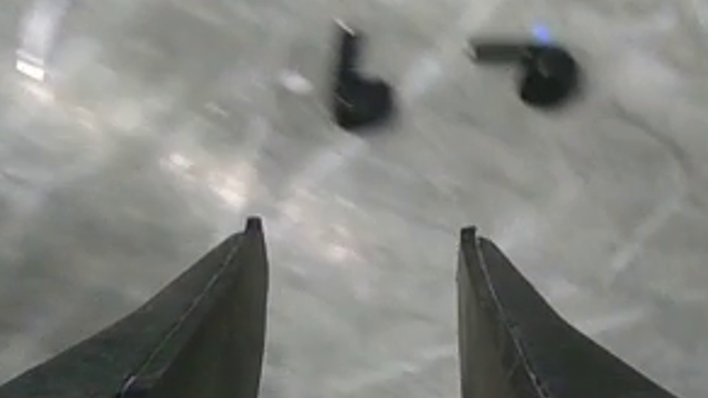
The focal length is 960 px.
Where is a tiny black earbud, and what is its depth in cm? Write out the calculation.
Location: (549, 71)
Opposite edges: (524, 100), (527, 41)
Size in the image = sqrt((527 - 524)**2 + (100 - 41)**2) = 59 px
Physical size ~ 1.6 cm
Depth = focal length * physical size / size in the image = 960 * 1.6 / 59 = 26.0 cm
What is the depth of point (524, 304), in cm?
11.2
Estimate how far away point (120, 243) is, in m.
0.301
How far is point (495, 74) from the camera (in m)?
0.270
